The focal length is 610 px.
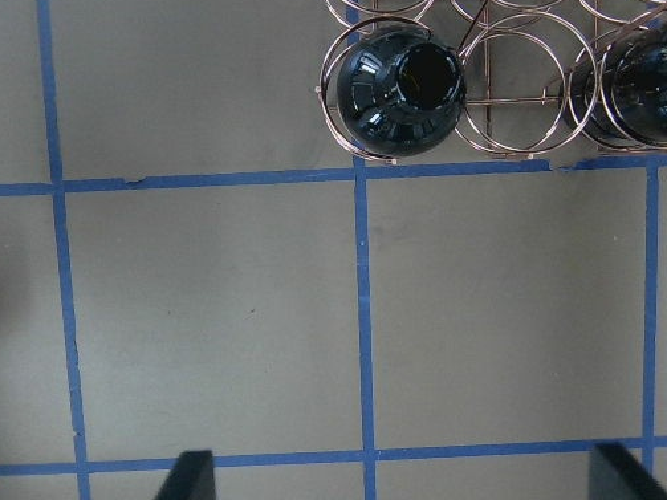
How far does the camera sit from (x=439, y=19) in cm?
47.3

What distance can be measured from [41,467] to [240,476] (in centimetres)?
17.0

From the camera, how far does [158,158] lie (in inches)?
19.53

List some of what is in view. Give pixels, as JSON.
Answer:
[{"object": "basket", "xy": [508, 9]}]

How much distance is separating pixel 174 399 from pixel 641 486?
1.496 feet

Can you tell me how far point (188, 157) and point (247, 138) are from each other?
4.9cm

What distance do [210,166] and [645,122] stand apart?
12.50 inches

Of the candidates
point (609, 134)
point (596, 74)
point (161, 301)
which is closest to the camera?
point (596, 74)

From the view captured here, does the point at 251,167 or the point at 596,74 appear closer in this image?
the point at 596,74

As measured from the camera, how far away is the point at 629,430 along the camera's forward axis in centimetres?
51.7

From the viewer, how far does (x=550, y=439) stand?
52.1 cm

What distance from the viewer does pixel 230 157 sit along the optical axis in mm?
494

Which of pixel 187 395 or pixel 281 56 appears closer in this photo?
pixel 281 56

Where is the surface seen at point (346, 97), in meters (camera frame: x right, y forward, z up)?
(0.007, 0.327, 0.082)

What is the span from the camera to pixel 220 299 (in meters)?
0.51

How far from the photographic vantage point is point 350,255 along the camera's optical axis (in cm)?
50.3

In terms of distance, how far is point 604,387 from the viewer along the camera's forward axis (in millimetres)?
513

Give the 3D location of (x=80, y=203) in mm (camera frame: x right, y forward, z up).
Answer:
(-205, 503, 38)
